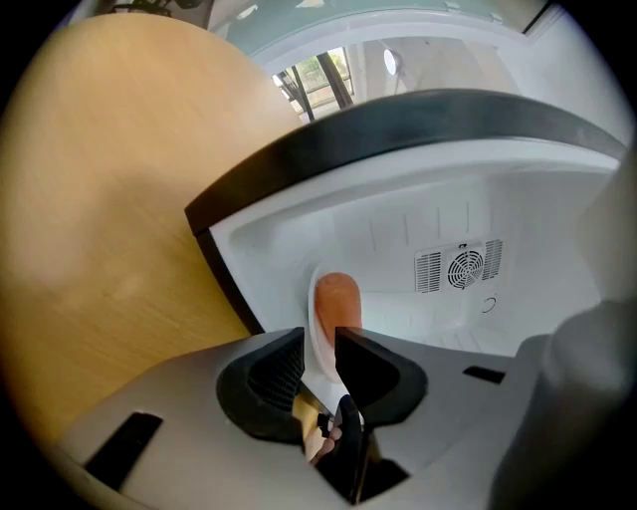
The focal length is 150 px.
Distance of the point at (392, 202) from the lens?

It's about 224 mm away.

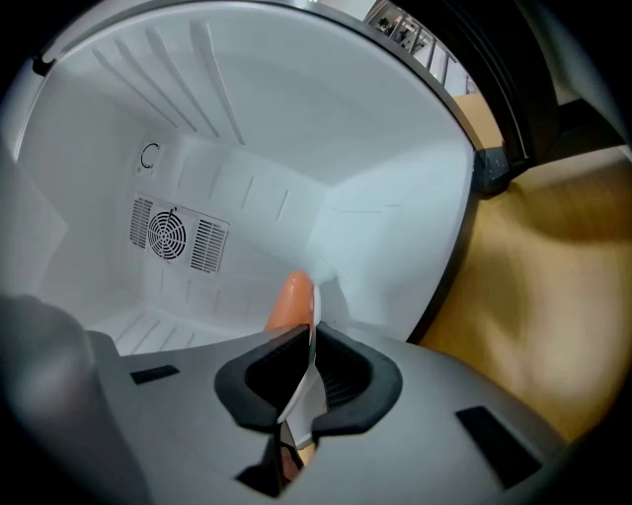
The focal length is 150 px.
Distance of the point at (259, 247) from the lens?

It's about 241 mm away.

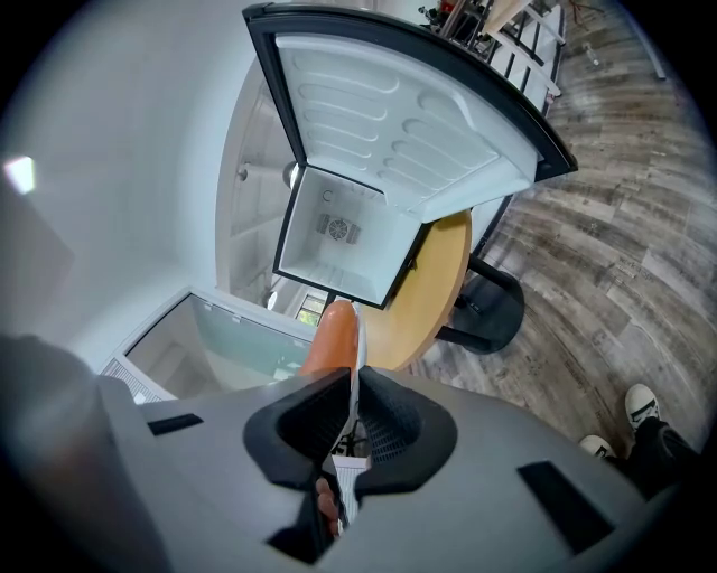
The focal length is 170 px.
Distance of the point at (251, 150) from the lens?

It's about 2132 mm away.

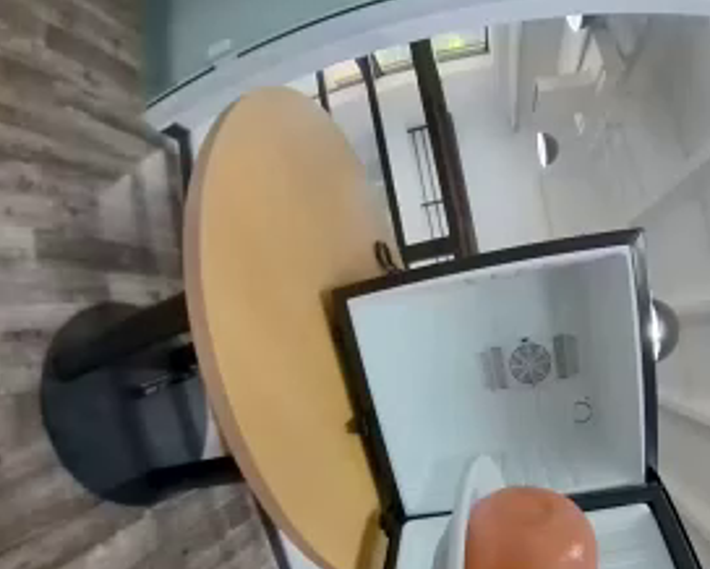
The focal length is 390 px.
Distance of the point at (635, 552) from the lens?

It's about 342 mm away.

